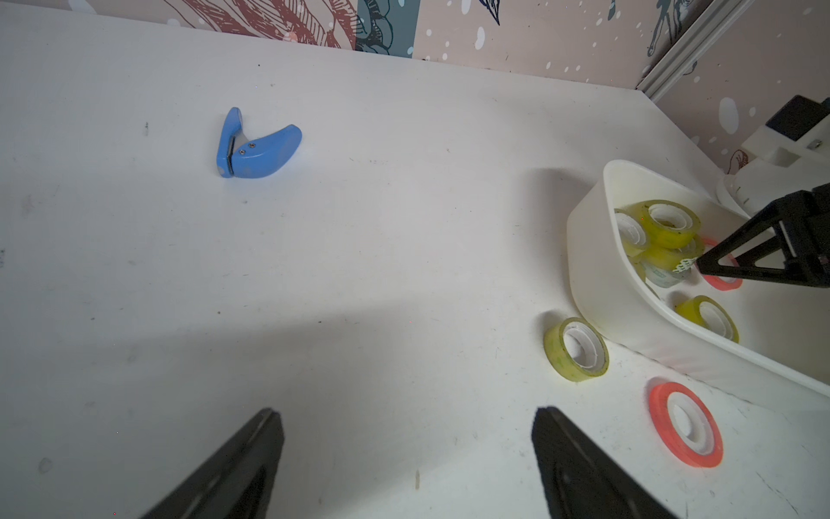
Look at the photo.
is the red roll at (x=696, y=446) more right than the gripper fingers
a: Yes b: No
a
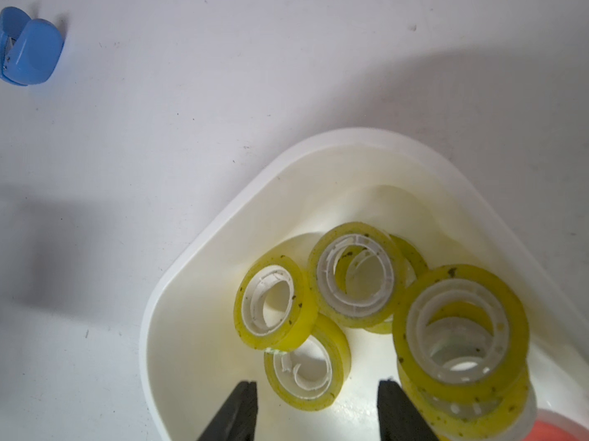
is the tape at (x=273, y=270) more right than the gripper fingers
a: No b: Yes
a
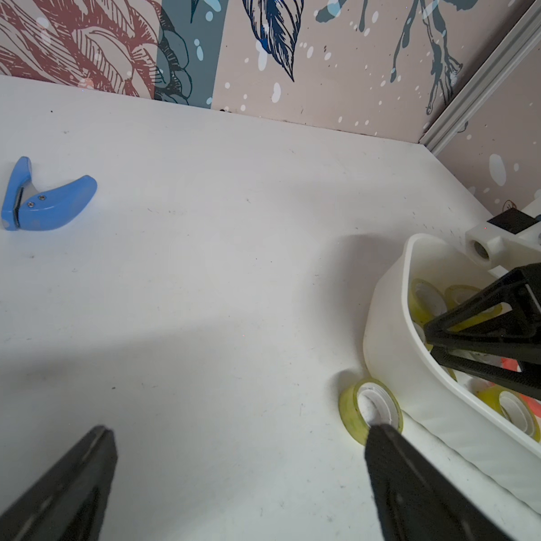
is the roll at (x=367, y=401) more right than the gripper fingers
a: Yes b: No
a
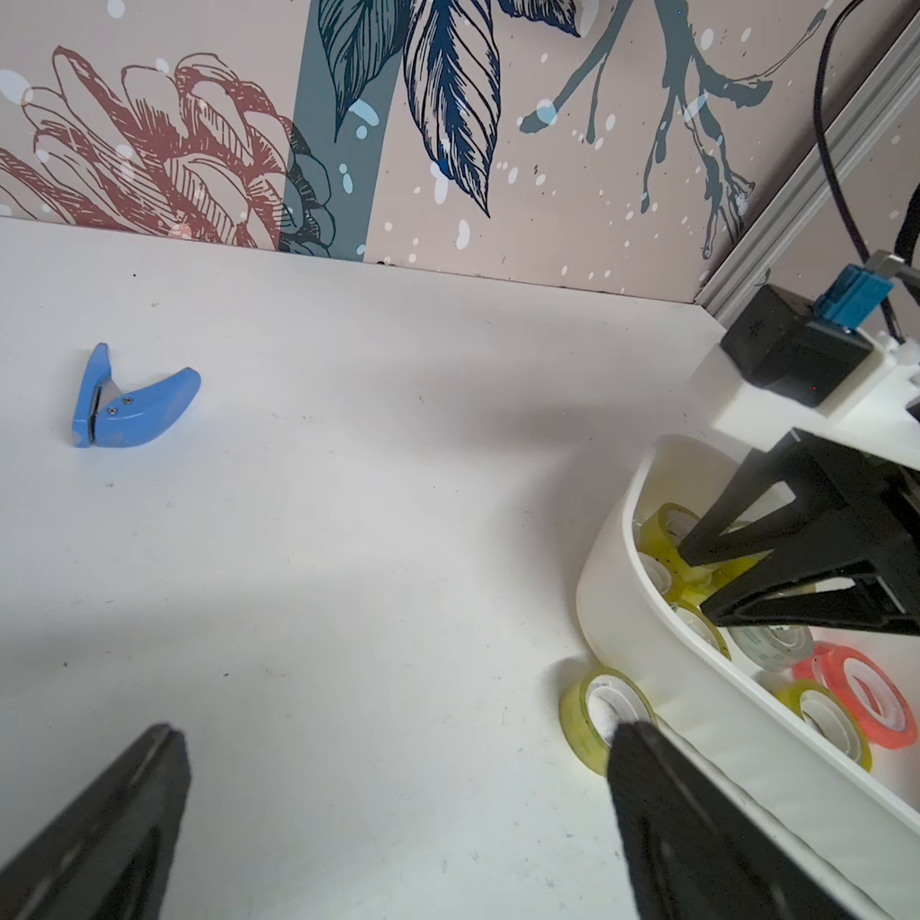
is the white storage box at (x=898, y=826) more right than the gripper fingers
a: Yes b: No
a
